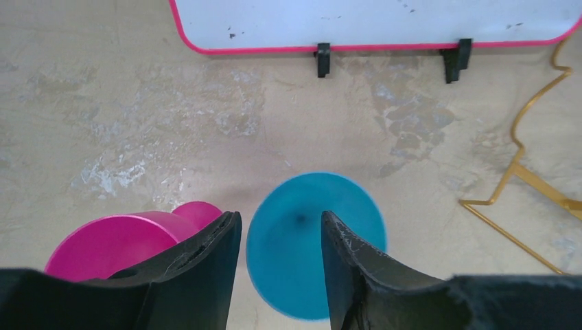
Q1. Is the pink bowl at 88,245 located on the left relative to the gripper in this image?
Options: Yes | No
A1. Yes

